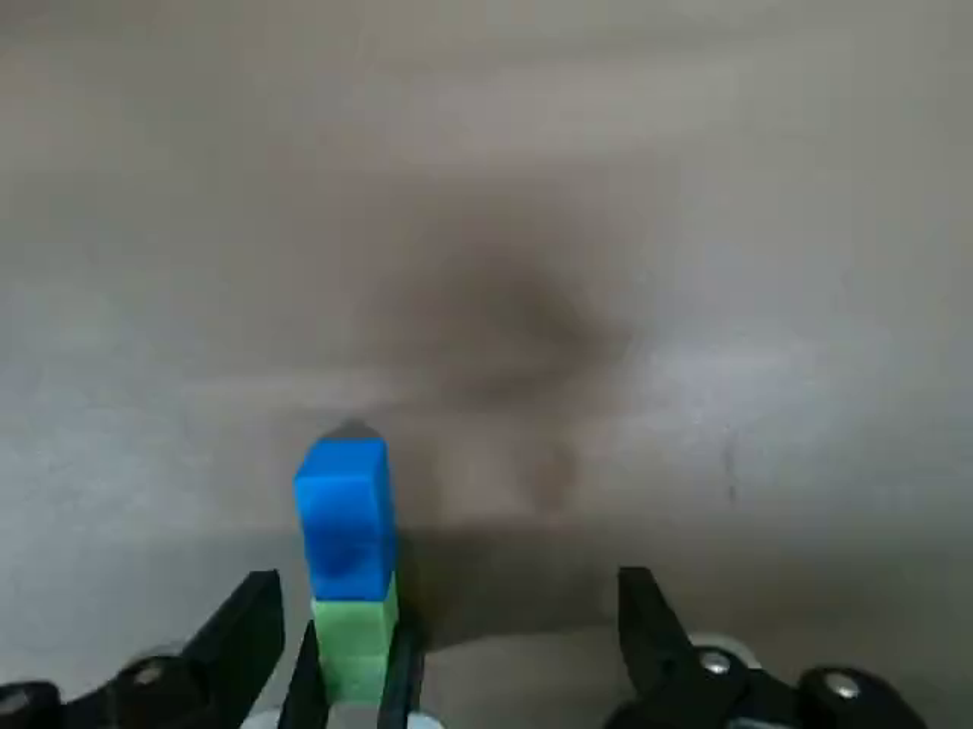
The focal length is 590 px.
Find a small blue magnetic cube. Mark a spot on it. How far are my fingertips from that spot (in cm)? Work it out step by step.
Where the fingertips would meet: at (456, 573), depth ≈ 15.6 cm
Small blue magnetic cube: at (342, 492), depth ≈ 13.5 cm
Forward = object depth − fingertip depth = 13.5 − 15.6 = -2.1 cm
Right of the fingertips ≈ -2.5 cm
Down from the fingertips ≈ -2.6 cm
Total distance = √(forward² + right² + down²) = √((-2.1)² + (-2.5)² + (-2.6)²) = 4.2 cm
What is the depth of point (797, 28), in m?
0.124
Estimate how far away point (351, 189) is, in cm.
13.6
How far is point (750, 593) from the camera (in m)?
0.174
